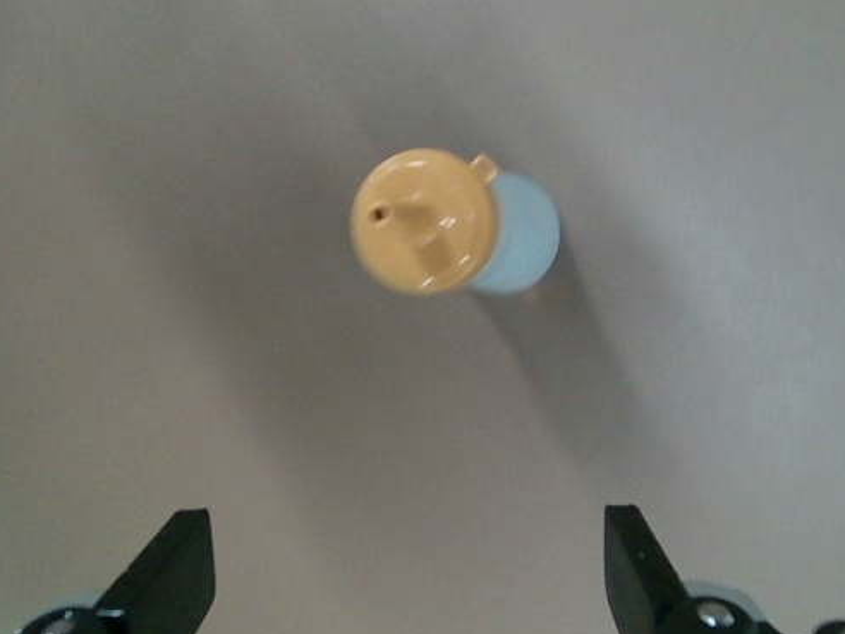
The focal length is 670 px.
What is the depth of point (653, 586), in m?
0.114
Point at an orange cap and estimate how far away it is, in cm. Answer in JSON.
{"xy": [425, 215], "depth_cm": 23.2}
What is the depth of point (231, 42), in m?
0.436
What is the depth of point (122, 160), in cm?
46.1
